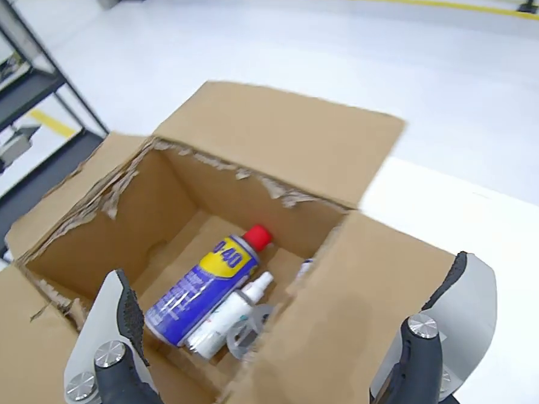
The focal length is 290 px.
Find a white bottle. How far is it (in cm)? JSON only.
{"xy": [207, 339], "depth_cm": 37.5}
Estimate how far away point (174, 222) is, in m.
0.472
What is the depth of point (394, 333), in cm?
20.9
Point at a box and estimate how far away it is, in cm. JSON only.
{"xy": [239, 157], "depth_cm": 32.6}
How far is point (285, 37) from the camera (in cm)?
224.0
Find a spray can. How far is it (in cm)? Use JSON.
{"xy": [228, 266], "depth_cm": 39.5}
